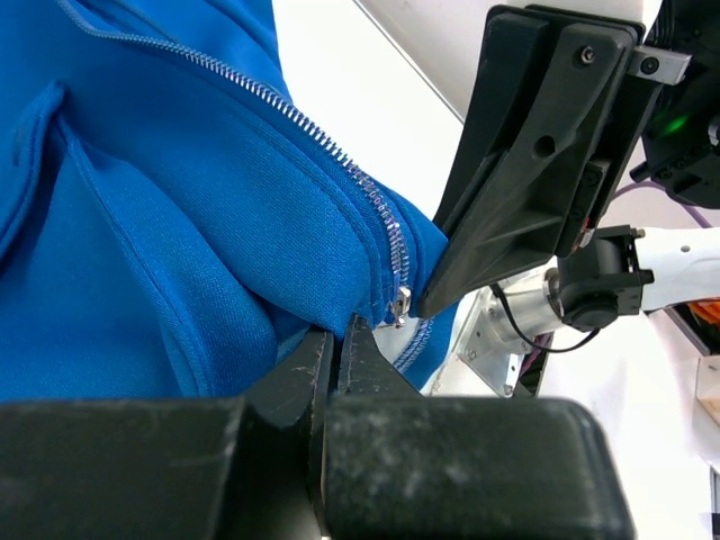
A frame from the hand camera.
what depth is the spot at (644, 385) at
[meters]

roughly 0.653 m

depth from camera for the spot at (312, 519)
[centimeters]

roughly 7.5 cm

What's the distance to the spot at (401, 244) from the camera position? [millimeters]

roughly 155 mm

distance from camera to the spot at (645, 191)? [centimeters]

roughly 67.5 cm

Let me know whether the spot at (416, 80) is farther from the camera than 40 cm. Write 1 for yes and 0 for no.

1

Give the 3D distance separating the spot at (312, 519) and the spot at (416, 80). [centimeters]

roughly 63.4 cm

